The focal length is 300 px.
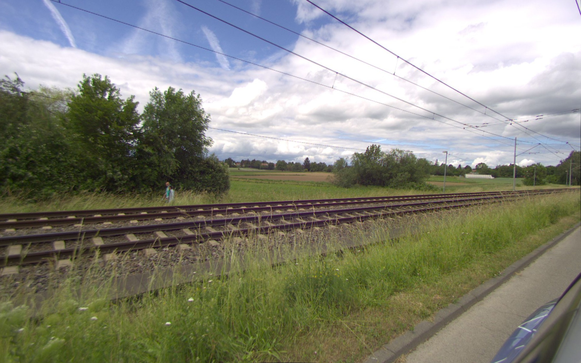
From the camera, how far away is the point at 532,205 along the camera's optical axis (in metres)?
10.0

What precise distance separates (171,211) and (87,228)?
11.8 ft

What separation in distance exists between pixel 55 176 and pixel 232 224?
12.7m

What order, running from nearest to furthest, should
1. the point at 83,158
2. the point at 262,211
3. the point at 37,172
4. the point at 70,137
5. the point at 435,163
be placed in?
the point at 262,211
the point at 37,172
the point at 83,158
the point at 70,137
the point at 435,163

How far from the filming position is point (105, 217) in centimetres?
821

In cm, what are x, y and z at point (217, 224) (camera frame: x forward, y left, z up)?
(846, 195, -125)

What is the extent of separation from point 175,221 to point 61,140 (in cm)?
1194

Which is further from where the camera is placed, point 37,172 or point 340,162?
point 340,162

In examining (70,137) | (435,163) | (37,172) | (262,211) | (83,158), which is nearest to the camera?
(262,211)

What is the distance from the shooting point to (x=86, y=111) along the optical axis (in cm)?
1693

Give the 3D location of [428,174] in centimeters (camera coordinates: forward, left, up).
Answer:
(6510, -3061, 75)

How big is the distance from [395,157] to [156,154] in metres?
59.3

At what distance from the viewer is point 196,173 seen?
2077 cm

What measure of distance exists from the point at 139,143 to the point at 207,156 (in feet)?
15.8

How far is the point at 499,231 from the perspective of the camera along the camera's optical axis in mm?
6561

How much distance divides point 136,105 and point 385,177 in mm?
57383

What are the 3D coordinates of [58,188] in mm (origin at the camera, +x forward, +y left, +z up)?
(15790, 12000, -537)

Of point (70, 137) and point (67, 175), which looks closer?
point (67, 175)

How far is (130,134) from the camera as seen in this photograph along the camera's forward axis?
17.6 metres

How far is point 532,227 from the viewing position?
827 centimetres

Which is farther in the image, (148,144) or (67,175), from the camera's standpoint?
(148,144)

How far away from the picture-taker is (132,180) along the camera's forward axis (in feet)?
60.6

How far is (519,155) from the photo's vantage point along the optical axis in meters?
49.0
